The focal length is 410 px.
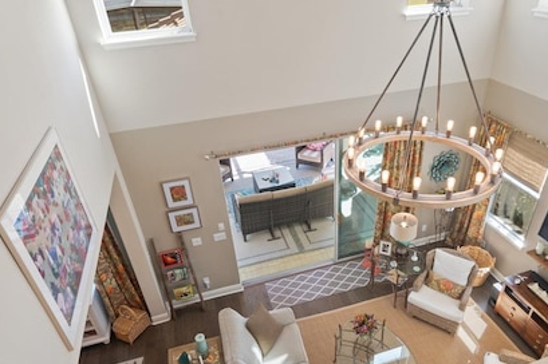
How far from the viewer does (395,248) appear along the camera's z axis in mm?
6240

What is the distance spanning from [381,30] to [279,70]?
128cm

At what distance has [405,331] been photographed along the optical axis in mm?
5260

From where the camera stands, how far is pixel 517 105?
16.6 ft

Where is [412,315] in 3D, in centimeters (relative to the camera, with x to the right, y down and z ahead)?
(189, 182, 544)

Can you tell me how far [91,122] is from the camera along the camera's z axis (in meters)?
4.00

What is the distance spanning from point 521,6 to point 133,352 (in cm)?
642

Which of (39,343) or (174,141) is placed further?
(174,141)

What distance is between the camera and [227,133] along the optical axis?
4.99 metres

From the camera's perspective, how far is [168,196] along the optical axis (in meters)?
5.17

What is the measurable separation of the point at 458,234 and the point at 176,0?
16.9ft

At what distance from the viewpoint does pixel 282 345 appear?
186 inches

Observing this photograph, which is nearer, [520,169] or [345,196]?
[520,169]

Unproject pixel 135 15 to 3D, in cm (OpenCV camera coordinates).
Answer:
(-138, -168, 439)

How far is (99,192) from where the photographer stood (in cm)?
383

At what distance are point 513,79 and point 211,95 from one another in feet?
12.3

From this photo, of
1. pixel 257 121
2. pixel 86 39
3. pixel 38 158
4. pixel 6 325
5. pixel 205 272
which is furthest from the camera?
pixel 205 272

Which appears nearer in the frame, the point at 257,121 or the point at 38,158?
the point at 38,158

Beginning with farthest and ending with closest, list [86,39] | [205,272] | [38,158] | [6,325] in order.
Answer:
[205,272]
[86,39]
[38,158]
[6,325]

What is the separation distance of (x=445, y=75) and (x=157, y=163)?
12.5 feet

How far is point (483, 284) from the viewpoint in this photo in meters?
5.84

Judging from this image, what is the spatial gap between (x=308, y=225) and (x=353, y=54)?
3.47m

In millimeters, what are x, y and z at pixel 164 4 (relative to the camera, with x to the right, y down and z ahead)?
(-1098, -1792, 4373)
